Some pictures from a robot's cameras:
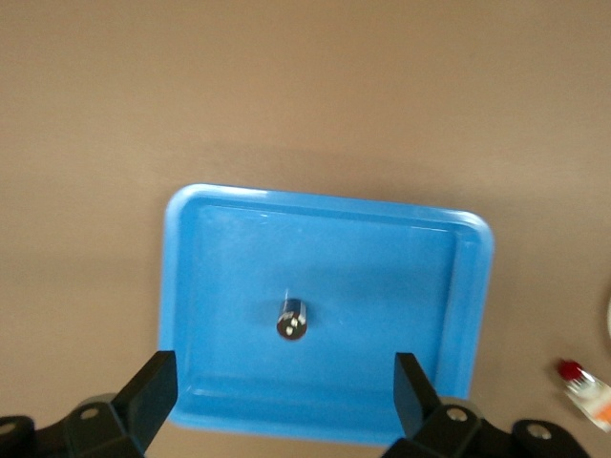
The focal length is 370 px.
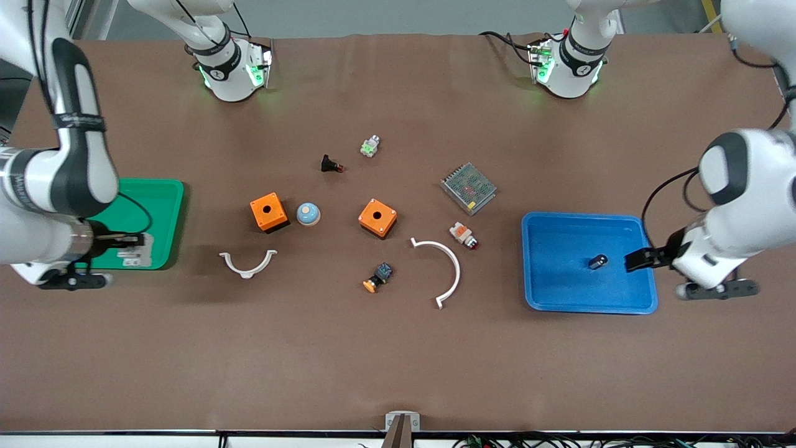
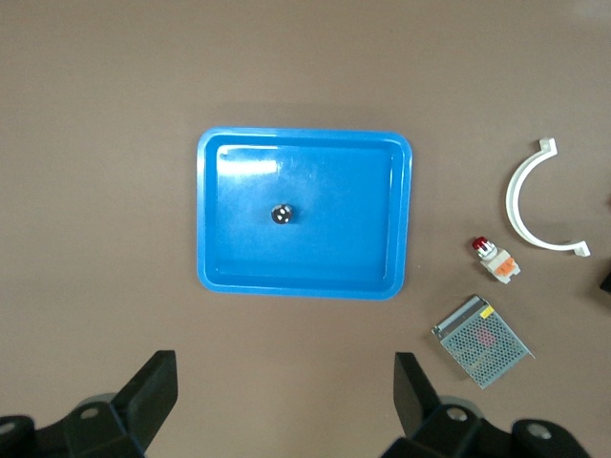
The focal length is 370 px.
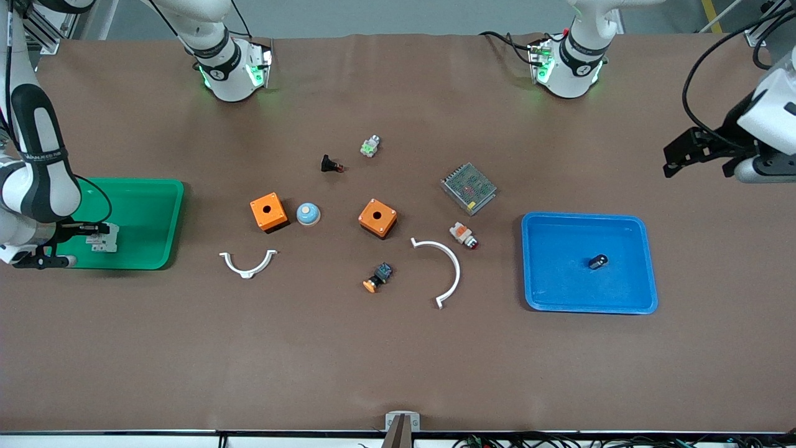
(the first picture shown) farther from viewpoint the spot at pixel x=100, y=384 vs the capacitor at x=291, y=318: The spot at pixel x=100, y=384
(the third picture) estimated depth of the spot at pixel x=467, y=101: 582 mm
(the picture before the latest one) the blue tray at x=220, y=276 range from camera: 617 mm
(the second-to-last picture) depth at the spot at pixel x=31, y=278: 639 mm
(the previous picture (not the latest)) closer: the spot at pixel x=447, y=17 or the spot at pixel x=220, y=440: The spot at pixel x=447, y=17
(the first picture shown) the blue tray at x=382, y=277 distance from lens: 408 mm
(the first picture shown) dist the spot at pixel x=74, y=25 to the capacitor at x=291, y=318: 364 mm
